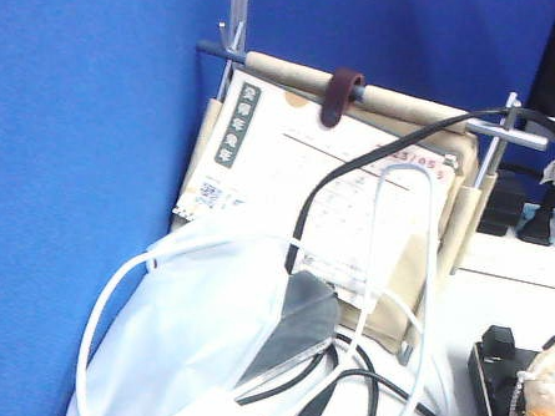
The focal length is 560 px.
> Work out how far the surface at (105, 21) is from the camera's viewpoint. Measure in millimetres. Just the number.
270
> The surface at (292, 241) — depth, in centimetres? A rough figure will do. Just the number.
37
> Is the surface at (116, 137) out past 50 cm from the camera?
No.
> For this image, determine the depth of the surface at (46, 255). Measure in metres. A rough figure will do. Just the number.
0.24
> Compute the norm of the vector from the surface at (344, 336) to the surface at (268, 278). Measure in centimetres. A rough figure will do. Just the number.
7
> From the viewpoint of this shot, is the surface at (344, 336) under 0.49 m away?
Yes.
